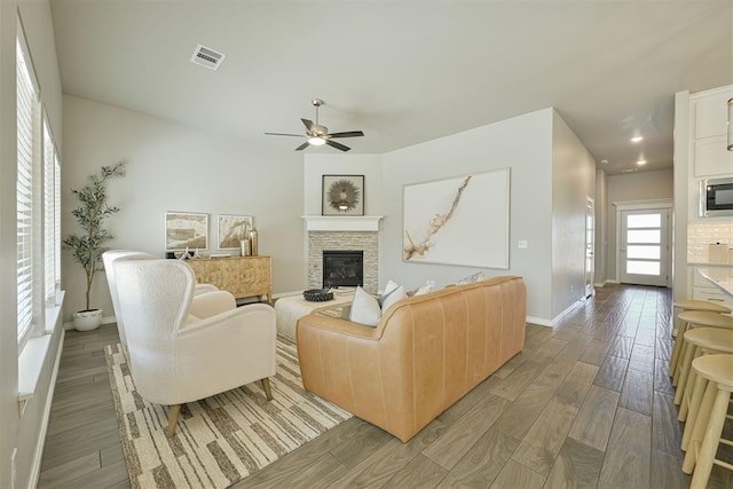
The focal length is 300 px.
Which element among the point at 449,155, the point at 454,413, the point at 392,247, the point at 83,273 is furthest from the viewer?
the point at 392,247

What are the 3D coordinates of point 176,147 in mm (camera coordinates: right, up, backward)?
(-3012, 1547, -4742)

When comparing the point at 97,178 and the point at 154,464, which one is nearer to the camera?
the point at 154,464

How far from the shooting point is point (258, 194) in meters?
5.72

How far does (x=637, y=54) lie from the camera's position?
2896 millimetres

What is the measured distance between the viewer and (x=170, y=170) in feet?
15.4

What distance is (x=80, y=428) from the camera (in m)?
1.92

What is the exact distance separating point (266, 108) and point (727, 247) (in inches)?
231

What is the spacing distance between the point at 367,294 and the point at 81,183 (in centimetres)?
443

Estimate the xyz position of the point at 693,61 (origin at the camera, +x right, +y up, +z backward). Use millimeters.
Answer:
(3259, 1827, -2975)

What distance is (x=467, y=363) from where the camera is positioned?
7.24ft

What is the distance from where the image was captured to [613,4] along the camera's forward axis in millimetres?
2285

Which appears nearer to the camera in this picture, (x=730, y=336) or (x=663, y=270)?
(x=730, y=336)

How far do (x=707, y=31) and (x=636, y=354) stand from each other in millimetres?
3035

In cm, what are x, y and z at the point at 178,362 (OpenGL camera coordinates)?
(-113, -71, -179)

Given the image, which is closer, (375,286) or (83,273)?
(83,273)

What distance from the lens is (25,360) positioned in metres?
1.61

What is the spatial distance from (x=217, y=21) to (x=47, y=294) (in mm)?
2833

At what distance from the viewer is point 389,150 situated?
6.10 meters

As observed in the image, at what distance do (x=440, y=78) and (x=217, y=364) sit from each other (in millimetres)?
3518

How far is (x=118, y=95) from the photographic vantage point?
3.87 metres

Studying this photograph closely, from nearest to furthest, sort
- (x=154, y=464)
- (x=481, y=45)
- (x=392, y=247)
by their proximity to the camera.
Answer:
(x=154, y=464) < (x=481, y=45) < (x=392, y=247)

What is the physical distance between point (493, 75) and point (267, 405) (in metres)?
3.87
